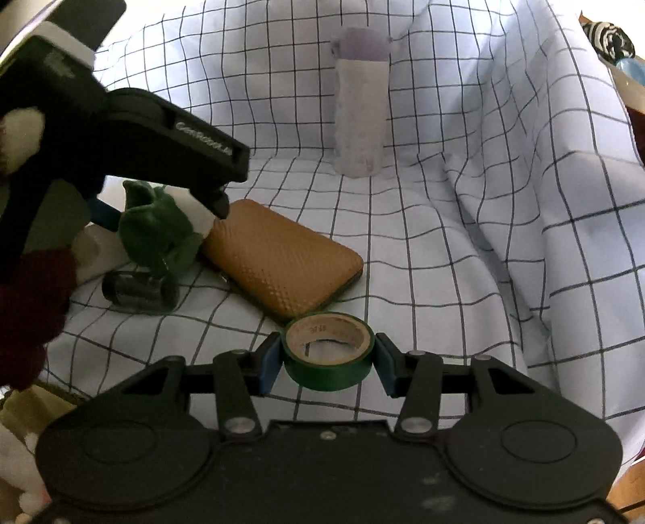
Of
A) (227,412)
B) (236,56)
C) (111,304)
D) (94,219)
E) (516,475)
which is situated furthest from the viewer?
(236,56)

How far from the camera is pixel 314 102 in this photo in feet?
1.202

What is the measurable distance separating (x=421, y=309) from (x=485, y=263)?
0.080 meters

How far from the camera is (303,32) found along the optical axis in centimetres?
31.1

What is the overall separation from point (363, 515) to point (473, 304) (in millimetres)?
184

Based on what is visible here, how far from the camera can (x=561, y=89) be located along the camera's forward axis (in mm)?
139

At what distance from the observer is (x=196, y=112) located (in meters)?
0.378

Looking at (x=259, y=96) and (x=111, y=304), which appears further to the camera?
(x=259, y=96)

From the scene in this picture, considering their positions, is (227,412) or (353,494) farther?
(227,412)

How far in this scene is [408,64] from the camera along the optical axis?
0.311 m

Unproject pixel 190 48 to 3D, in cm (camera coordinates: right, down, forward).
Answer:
(-20.3, -31.2, 31.5)

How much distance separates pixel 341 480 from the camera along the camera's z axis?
1.64 inches

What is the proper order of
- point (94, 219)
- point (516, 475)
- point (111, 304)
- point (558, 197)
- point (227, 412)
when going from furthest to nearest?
point (111, 304) → point (94, 219) → point (558, 197) → point (227, 412) → point (516, 475)

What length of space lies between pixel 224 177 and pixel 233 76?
320 mm

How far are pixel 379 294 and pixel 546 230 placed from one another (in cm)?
12.1

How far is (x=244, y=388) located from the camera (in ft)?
0.231

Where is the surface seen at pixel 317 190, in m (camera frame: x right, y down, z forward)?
(-0.015, -0.083, 0.328)

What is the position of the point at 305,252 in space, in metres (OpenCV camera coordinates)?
(-0.018, -0.010, 0.218)

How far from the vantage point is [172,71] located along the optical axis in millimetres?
332

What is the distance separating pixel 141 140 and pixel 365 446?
0.410ft

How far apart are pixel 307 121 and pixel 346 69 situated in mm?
115

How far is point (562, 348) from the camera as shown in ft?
0.422
